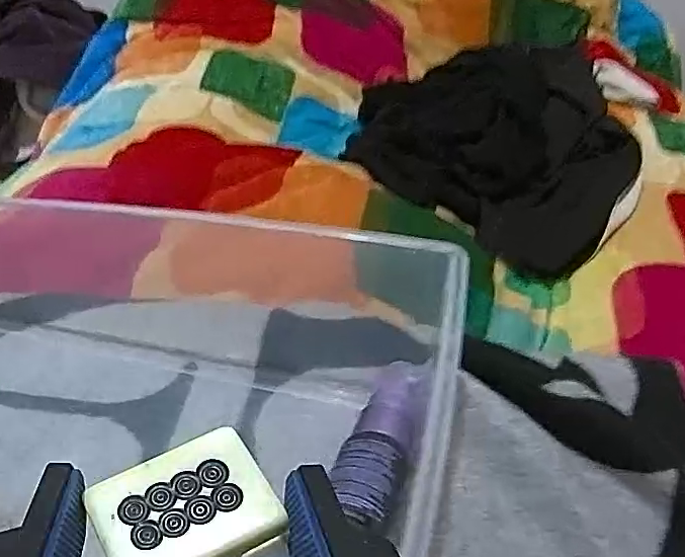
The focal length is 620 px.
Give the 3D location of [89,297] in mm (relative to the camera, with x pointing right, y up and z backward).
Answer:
(-115, -8, -270)

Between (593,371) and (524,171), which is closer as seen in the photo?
(593,371)

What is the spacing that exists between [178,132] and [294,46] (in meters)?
0.225

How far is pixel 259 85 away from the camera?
685 mm

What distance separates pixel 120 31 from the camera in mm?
744

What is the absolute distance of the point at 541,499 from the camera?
0.215m

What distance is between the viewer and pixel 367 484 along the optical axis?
0.638ft

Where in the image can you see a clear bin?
[438, 304]

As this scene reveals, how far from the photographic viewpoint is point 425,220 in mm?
531

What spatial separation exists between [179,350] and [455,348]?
0.143 m

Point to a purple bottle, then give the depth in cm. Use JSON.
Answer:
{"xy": [377, 443], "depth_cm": 21.0}

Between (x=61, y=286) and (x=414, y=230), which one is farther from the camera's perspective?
(x=414, y=230)

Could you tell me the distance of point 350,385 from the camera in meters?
0.263

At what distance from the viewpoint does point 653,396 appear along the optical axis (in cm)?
26.8

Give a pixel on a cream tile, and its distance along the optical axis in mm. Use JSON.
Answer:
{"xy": [187, 531], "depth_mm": 104}

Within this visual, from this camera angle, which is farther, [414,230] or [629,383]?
[414,230]

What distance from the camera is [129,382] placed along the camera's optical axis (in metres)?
0.261

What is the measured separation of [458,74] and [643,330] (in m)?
0.370

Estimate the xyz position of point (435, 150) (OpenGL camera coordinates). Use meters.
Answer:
(0.093, 0.122, -0.594)

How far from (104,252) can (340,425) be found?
0.123 m
